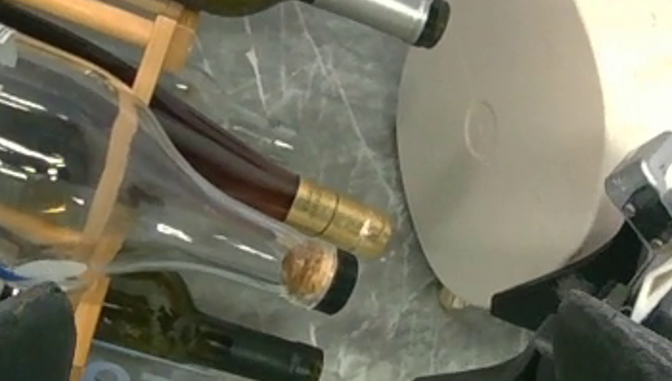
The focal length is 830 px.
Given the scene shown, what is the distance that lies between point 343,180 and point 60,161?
35.3cm

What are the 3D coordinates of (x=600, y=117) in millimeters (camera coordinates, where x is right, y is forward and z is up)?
(140, 437, 38)

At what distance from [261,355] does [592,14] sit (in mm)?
263

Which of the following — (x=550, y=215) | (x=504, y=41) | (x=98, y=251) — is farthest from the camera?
(x=504, y=41)

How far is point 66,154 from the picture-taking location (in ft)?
1.021

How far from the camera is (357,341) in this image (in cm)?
59.1

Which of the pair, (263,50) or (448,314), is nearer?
(448,314)

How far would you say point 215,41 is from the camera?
0.658 m

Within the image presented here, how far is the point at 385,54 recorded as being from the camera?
72.0 centimetres

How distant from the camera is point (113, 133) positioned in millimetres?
321

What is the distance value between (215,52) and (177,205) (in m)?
0.342

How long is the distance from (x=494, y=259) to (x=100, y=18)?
0.300 meters

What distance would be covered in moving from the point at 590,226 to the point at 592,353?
340 mm

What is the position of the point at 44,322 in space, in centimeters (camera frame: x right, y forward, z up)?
(-4.7, 13.3, -2.1)

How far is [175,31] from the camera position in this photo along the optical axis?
0.358 metres

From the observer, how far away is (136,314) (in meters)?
0.441

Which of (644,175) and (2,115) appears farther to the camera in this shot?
(644,175)

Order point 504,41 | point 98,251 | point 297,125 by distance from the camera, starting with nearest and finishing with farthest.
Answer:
point 98,251 → point 504,41 → point 297,125

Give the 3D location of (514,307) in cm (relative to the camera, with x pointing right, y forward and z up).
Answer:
(10.6, 49.1, -7.0)

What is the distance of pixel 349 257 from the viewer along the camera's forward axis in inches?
14.07

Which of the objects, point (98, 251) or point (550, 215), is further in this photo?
point (550, 215)

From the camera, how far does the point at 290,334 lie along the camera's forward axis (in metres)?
0.575

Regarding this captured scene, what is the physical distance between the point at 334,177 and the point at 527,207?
186 millimetres
